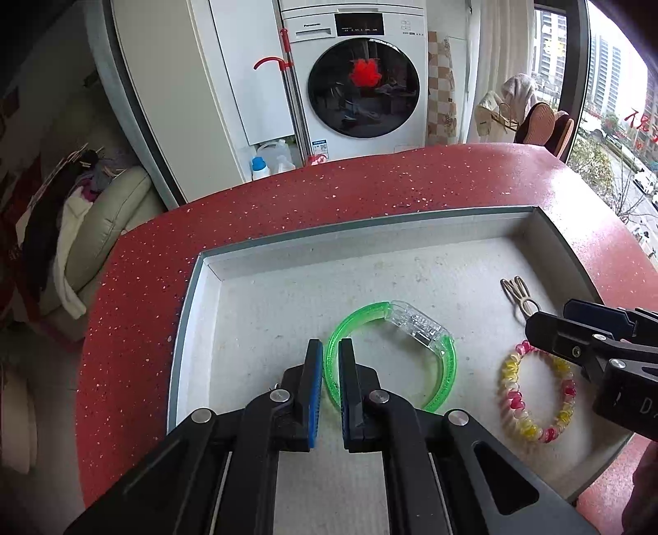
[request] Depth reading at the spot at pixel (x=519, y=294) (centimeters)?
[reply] Approximately 15.1 centimeters
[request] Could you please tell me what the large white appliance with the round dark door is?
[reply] It is a front-loading washing machine.
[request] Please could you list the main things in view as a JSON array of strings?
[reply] ["red speckled table", "shallow grey tray", "green ring with a clear plastic clasp", "pink and yellow beaded ring", "beige looped cord", "black gripper jaws", "white washing machine", "armchair with clothes on it", "white bottle with a blue cap", "window", "curtain"]
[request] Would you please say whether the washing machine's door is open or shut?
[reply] The washing machine's door is shut.
